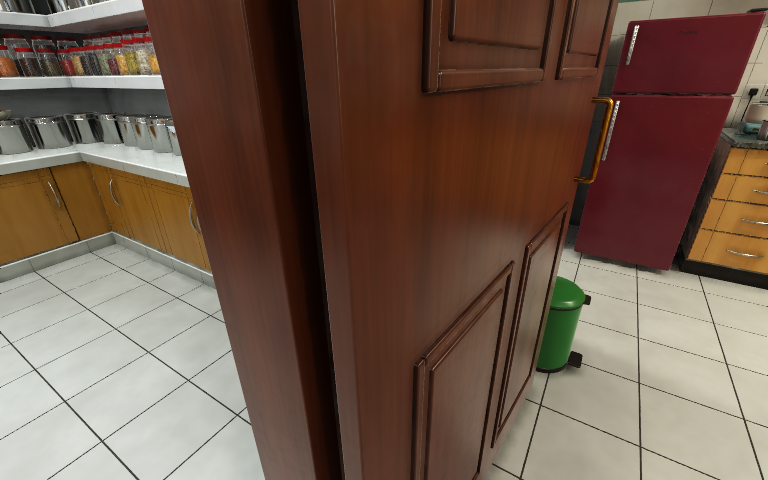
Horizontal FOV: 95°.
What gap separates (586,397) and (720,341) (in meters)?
0.878

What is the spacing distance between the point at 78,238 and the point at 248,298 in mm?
3051

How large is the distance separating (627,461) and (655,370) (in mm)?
550

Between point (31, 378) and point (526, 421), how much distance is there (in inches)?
84.12

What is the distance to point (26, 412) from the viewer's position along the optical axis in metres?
1.430

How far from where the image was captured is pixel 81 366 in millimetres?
1653

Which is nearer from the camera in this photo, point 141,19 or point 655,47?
point 655,47

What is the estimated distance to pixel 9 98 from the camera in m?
2.524

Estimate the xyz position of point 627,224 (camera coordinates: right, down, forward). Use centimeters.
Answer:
(156.7, -10.0, 228.8)

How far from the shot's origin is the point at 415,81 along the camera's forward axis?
0.325 meters

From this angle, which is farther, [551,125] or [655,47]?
[655,47]

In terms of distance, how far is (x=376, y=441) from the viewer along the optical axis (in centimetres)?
45.3

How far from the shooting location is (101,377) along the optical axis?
5.218ft

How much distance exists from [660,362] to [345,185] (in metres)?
1.954

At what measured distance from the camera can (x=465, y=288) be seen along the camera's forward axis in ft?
1.856

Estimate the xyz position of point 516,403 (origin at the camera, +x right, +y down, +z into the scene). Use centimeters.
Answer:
(46.0, 56.7, 123.4)

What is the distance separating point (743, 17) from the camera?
5.599 ft

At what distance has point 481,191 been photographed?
51.5 cm

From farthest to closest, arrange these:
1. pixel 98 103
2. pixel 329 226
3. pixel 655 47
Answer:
pixel 98 103 > pixel 655 47 > pixel 329 226

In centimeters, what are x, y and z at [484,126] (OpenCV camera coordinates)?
(13.2, -14.9, 46.7)

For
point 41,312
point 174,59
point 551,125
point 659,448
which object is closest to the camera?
point 174,59

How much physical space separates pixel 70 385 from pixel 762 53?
4.076m

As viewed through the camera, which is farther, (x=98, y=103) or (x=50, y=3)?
(x=98, y=103)
